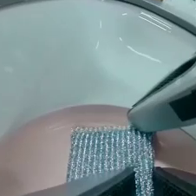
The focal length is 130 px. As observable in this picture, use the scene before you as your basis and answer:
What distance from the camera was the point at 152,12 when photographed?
0.527ft

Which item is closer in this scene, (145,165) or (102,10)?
(145,165)

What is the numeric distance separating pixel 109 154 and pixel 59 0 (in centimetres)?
17.6

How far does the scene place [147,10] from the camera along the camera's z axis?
0.16 meters

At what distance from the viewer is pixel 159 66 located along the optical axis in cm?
17.0

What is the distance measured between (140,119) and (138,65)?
10.3cm

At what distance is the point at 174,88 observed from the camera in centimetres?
7.7

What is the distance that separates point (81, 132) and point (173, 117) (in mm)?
97

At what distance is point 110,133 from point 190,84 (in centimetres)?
9.3

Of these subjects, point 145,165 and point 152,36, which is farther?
point 152,36

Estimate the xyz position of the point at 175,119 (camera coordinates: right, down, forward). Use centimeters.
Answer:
(5.5, 1.5, 8.2)

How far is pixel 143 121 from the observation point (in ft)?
0.35

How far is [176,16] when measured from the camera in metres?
0.14

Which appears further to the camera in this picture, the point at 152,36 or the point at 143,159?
the point at 152,36

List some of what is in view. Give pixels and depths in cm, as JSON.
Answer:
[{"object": "scrubber", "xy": [110, 154], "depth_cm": 12.7}]

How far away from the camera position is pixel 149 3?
0.16 meters

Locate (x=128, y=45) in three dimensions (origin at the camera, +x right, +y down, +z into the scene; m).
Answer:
(0.042, -0.079, 0.186)

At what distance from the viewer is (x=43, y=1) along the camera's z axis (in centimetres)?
12.4
